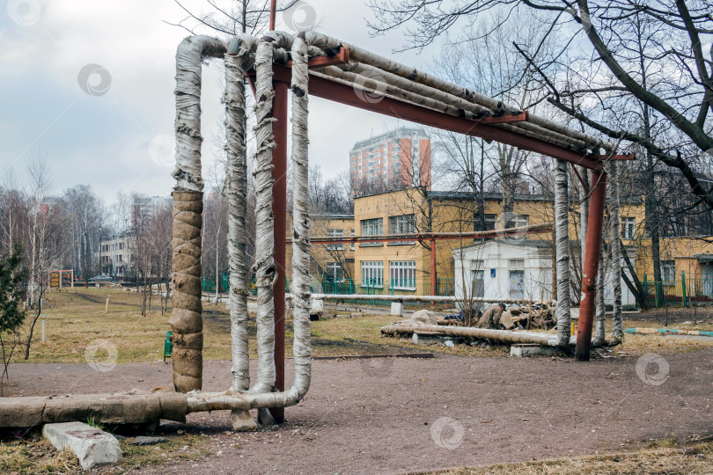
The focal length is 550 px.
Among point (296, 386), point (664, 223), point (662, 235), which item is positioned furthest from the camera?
point (662, 235)

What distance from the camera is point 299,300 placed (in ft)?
18.9

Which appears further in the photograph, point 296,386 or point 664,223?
point 664,223

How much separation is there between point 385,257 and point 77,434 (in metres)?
31.8

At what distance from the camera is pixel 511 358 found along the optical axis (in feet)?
38.3

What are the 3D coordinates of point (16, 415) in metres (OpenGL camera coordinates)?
(-2.77, -1.45, -4.47)

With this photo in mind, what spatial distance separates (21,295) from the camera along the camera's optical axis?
7344mm

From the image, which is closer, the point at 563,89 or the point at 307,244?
the point at 307,244

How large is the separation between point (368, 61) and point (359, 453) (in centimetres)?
409

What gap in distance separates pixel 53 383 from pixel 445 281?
82.3 ft

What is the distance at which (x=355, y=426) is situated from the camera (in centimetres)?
582

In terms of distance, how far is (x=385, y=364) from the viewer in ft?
34.3

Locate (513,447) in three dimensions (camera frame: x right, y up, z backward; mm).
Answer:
(1458, -1948, -5098)

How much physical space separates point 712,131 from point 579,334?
16.9 ft

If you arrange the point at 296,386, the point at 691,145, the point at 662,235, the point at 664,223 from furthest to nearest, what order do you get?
the point at 662,235 > the point at 664,223 > the point at 691,145 > the point at 296,386

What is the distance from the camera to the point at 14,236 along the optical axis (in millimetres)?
26109

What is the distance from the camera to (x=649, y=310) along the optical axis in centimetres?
2438

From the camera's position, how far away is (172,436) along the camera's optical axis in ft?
16.3

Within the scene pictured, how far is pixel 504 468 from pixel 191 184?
3.79 m

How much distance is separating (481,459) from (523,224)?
27.1 m

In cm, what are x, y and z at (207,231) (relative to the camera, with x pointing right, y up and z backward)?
(-1389, 53, -5116)

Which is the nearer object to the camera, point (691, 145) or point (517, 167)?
point (691, 145)

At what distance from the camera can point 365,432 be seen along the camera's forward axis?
5547mm
